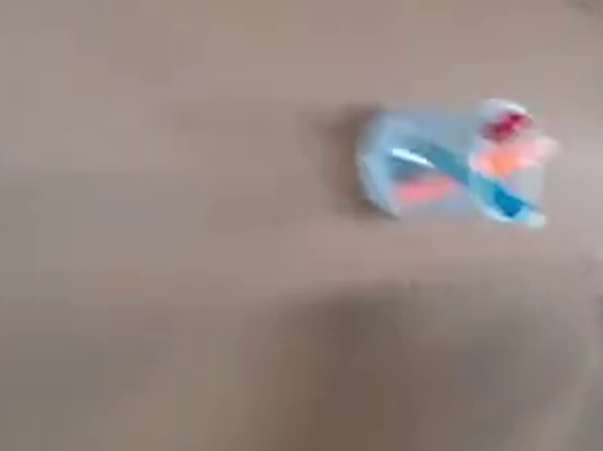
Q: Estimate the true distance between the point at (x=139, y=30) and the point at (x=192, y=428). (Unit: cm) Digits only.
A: 23.6
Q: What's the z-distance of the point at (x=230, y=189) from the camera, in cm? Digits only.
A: 51.9
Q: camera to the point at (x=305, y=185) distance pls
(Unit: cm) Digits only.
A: 56.9
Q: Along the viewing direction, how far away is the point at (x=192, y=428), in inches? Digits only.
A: 19.6
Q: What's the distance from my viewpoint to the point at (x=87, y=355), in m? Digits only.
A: 0.447
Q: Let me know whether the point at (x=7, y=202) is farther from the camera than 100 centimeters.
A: nope
